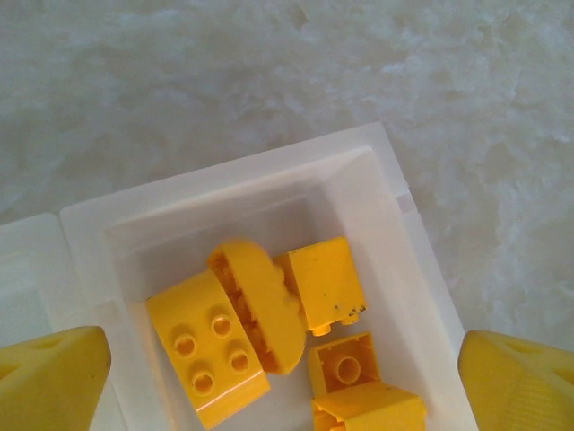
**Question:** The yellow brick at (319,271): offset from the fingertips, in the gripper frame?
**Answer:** Right by 0.017 m, down by 0.026 m, forward by 0.073 m

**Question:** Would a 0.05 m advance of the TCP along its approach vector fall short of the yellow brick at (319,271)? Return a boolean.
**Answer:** True

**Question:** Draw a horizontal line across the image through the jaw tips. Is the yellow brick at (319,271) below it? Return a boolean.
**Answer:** False

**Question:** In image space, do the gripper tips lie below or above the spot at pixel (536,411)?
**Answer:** Above

